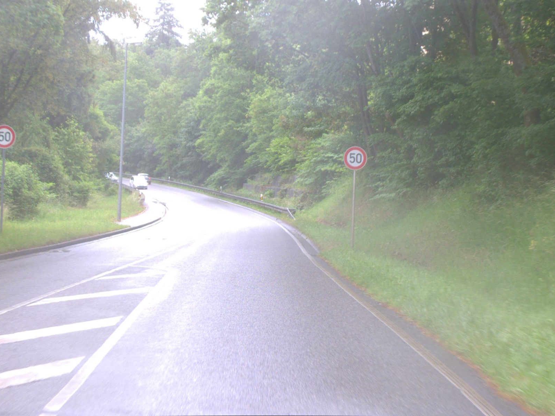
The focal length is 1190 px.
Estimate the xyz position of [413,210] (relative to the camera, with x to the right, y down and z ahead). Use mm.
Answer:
(5298, 118, 46330)

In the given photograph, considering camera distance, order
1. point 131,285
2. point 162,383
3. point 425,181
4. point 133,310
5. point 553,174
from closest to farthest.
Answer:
1. point 162,383
2. point 133,310
3. point 131,285
4. point 553,174
5. point 425,181

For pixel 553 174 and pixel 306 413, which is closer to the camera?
pixel 306 413

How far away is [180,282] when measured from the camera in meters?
20.2

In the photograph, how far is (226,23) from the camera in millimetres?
56635

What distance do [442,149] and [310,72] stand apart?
1055 centimetres

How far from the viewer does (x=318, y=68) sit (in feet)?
175

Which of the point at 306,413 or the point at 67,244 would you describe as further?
the point at 67,244

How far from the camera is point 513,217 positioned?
27786 mm

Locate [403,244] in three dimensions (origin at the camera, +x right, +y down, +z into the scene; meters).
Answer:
(3.87, 1.11, 36.44)

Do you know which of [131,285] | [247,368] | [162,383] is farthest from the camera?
[131,285]

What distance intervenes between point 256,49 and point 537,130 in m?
29.5

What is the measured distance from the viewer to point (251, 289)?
19.0 metres

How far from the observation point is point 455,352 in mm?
11466

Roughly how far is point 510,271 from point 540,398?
1493 centimetres

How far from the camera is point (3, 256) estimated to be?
1017 inches

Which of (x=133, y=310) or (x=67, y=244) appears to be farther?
(x=67, y=244)

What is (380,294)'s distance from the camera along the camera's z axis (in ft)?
59.6

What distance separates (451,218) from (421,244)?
2995mm

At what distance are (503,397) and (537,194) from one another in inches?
855

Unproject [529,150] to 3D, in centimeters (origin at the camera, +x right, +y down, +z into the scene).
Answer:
(649, -145, 3067)

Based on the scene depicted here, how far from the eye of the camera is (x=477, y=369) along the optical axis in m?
10.4

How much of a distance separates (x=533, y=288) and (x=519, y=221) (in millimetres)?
8730
